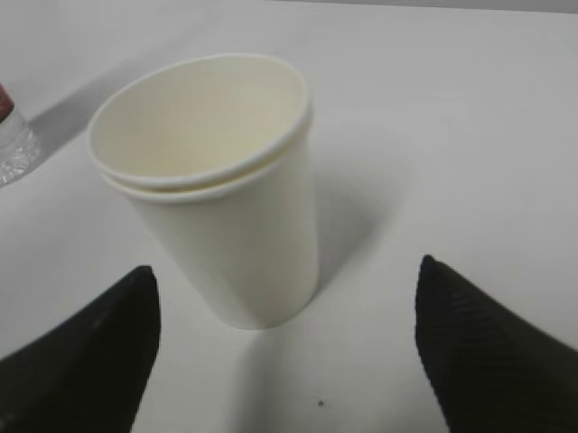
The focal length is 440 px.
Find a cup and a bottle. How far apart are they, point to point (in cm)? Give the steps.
Cup: at (200, 142), depth ≈ 17.8 cm
Bottle: at (19, 142), depth ≈ 29.6 cm
Difference across the image ≈ 14.4 cm
Depth difference = 29.6 - 17.8 = 11.8 cm
Straight-line distance = sqrt(difference across the image^2 + depth difference^2) = sqrt(14.4^2 + 11.8^2) = 18.6 cm
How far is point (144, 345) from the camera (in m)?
0.100
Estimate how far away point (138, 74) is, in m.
0.394
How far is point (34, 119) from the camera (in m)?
0.360
